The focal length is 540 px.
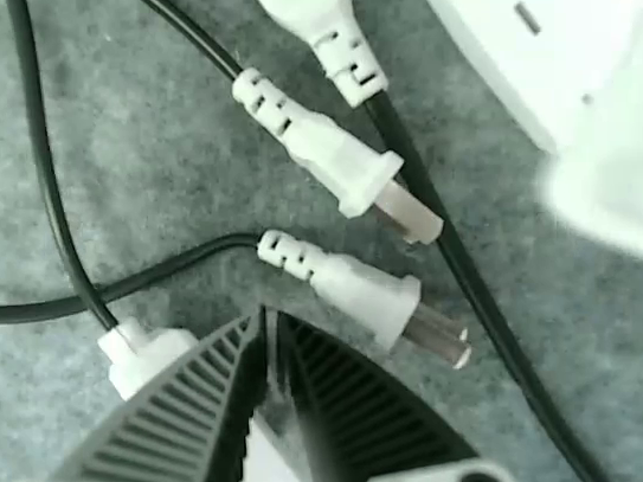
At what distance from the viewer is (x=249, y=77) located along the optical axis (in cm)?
10.4

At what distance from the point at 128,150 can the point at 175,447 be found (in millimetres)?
67

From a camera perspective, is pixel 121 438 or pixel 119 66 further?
pixel 119 66

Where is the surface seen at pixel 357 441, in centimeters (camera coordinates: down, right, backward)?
(3.2, 0.6, -8.7)

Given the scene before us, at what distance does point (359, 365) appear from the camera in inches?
4.15

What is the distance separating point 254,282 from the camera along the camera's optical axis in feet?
0.41

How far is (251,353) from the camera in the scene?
10.9cm

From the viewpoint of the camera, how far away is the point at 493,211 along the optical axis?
4.68 inches

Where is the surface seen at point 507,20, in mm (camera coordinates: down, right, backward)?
(-38, 32, -92)

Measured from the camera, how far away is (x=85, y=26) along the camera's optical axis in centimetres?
11.4

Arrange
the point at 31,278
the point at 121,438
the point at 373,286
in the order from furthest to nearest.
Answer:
1. the point at 31,278
2. the point at 373,286
3. the point at 121,438

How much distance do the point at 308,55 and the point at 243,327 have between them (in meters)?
0.06

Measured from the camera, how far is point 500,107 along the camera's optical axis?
113mm

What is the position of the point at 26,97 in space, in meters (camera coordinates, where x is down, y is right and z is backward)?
(-0.031, -0.064, -0.116)

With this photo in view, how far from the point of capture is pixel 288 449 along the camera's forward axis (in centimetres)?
13.8

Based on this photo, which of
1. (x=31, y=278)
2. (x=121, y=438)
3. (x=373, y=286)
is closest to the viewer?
(x=121, y=438)

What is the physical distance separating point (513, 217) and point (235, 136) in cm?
6.4

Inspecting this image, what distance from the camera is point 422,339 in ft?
0.38

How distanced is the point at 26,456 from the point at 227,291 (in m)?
0.07

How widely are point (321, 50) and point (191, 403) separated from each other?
68 mm

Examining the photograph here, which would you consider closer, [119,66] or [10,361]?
[119,66]

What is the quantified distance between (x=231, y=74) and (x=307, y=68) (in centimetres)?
1.6
